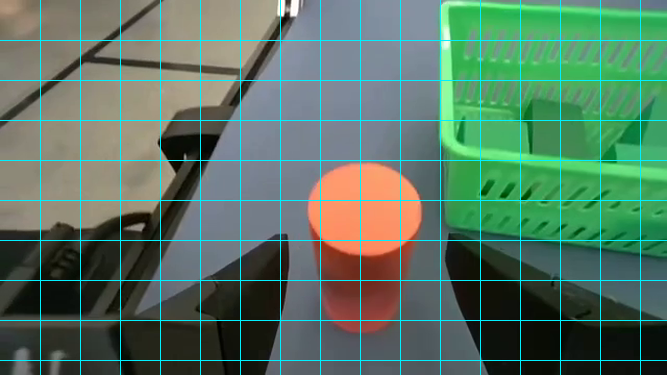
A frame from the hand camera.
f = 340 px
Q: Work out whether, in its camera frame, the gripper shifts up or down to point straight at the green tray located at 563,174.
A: Up
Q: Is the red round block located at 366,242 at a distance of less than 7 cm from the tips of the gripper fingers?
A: Yes
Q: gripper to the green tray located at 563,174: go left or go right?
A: Right
